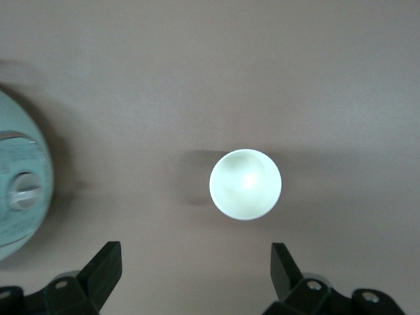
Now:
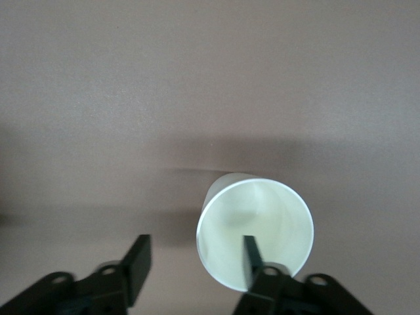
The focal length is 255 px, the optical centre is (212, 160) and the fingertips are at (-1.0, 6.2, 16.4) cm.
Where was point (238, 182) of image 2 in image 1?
[235, 151]
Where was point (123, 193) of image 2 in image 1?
[161, 167]
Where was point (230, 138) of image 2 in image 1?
[233, 128]
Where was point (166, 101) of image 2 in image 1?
[189, 104]
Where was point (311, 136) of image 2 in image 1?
[290, 126]
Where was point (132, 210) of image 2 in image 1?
[167, 179]
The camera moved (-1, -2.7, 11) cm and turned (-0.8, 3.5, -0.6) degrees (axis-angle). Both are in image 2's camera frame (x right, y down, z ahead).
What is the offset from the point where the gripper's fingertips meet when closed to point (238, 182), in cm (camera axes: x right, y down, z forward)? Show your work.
Same point in image 1: (235, 151)
Lens distortion: small
With the camera's turn undone = (235, 151) rotated by (0.8, -3.5, 0.6) degrees = (219, 148)
Shift in y = 148 − 182 = -34 px
Pixels from centre = 148 − 160 = -12 px
Depth = (focal length × move down − pixels from centre × move ahead) ÷ shift = (255 × (-2.7) − (-12) × 11) ÷ (-34) = (-688.5 − (-132)) ÷ (-34) = -556.5 ÷ (-34) = 16.4 cm
Right of the camera = (x − centre x) × depth ÷ focal length = (238 − 212) × 16.4 ÷ 255 = 1.7 cm
Down from the camera = (y − centre y) × depth ÷ focal length = (182 − 160) × 16.4 ÷ 255 = 1.4 cm
Offset = (right, down, depth) − fingertips = (1.7, 1.4, 16.4) − (-1.0, 6.2, 16.4) = (2.7, -4.8, 0.0) cm
Would the fingertips close on that exact spot? no
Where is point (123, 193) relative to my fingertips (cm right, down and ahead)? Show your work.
Same point in image 1: (161, 167)
Lens distortion: small
With the camera's turn undone = (161, 167) rotated by (0.8, -3.5, 0.6) degrees = (145, 163)
Shift in y = 163 − 193 = -30 px
Pixels from centre = 163 − 160 = 3 px
Depth = (focal length × move down − pixels from centre × move ahead) ÷ shift = (255 × (-2.7) − 3 × 11) ÷ (-30) = (-688.5 − 33) ÷ (-30) = -721.5 ÷ (-30) = 24.1 cm
Right of the camera = (x − centre x) × depth ÷ focal length = (123 − 212) × 24.1 ÷ 255 = -8.4 cm
Down from the camera = (y − centre y) × depth ÷ focal length = (193 − 160) × 24.1 ÷ 255 = 3.1 cm
Offset = (right, down, depth) − fingertips = (-8.4, 3.1, 24.1) − (-1.0, 6.2, 16.4) = (-7.4, -3.1, 7.7) cm
Would the fingertips close on that exact spot? no
